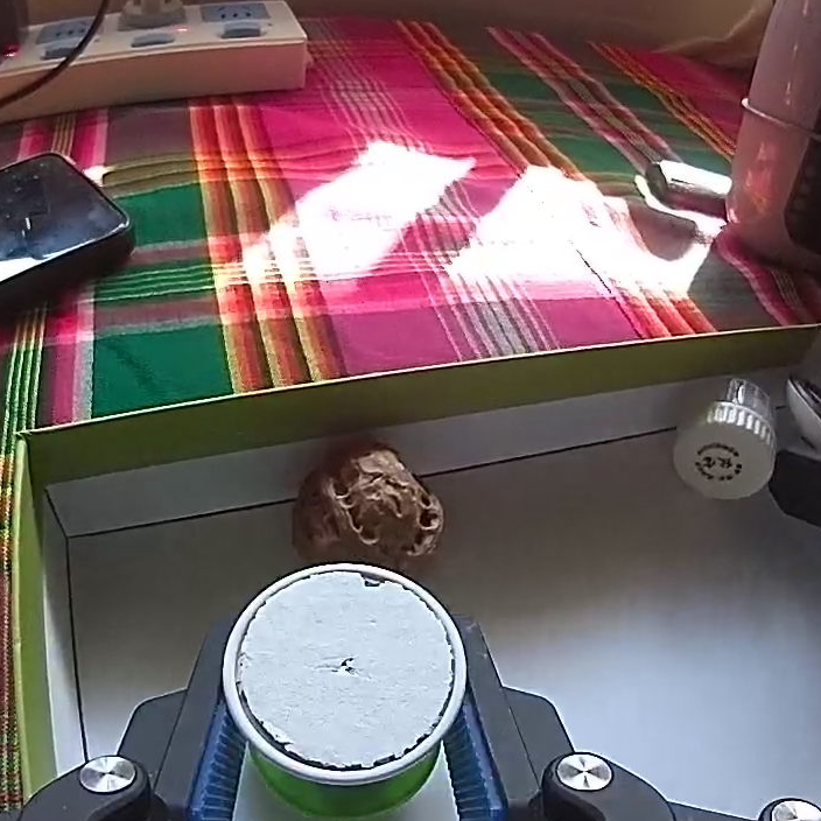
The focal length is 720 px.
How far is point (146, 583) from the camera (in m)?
0.14
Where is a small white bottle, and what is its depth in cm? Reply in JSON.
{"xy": [727, 443], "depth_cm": 15.4}
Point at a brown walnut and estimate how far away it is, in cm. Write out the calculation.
Pixel: (371, 516)
Edge pixels: (297, 496), (443, 509)
Size in pixels = sqrt((443 - 297)^2 + (509 - 496)^2) = 147 px
True size ≈ 2.8 cm
Distance from the camera = focal length * true size / size in pixels = 720 * 2.8 / 147 = 13.7 cm
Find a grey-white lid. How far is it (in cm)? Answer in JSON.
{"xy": [342, 688], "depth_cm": 9.4}
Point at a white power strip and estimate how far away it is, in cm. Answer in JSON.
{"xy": [166, 71], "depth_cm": 27.9}
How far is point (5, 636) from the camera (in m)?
0.13
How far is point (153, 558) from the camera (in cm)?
14.7
